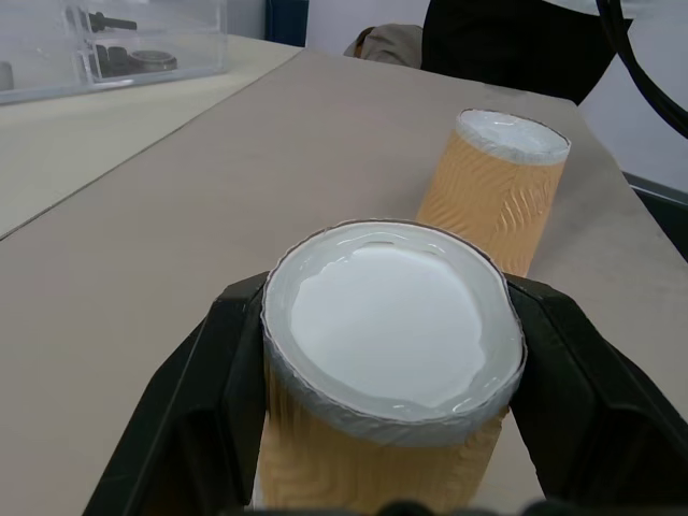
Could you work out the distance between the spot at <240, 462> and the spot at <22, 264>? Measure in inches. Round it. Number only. 8
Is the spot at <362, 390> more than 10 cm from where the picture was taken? no
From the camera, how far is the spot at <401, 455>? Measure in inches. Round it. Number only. 3
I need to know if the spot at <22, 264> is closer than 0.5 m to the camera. yes
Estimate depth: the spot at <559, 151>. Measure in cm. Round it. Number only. 18
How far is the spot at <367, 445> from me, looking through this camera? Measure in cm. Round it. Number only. 7
